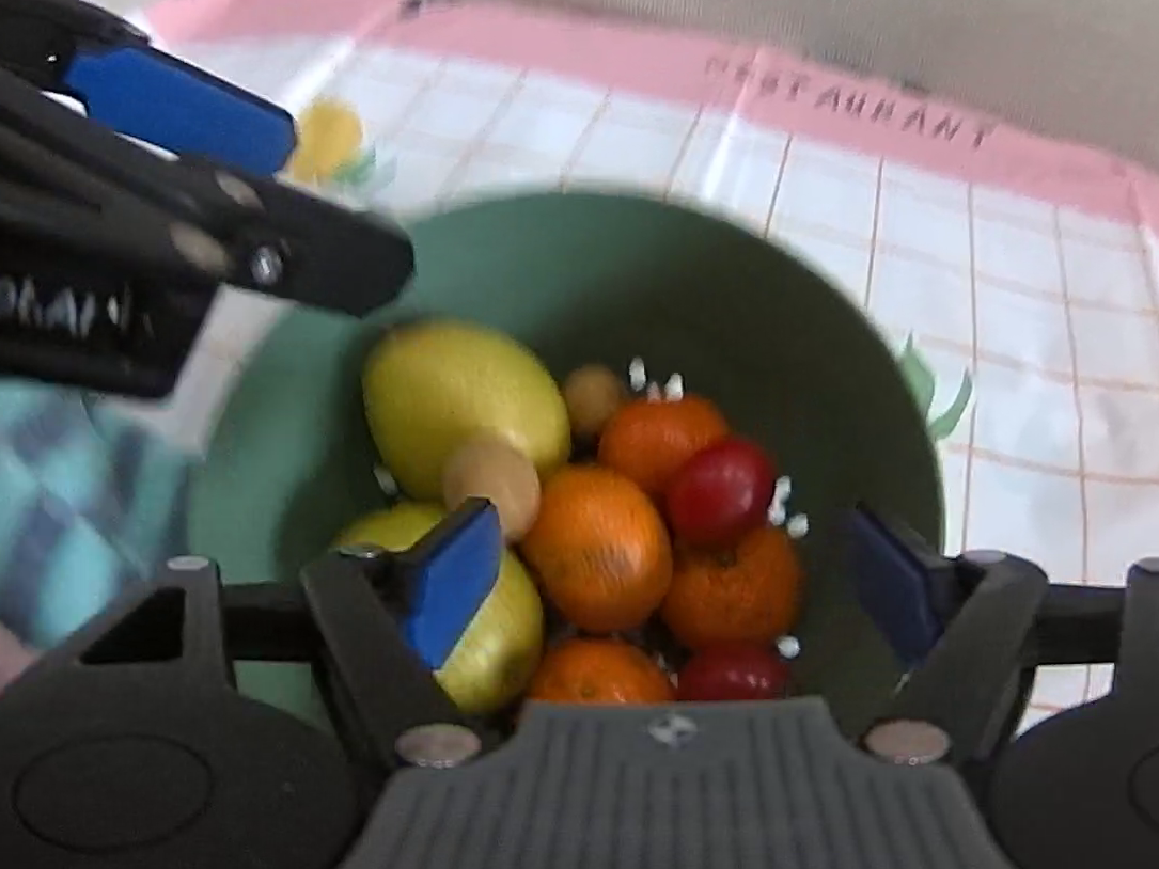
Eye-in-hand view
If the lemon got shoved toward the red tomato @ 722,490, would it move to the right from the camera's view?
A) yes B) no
A
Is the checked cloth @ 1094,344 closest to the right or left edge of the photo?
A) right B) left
A
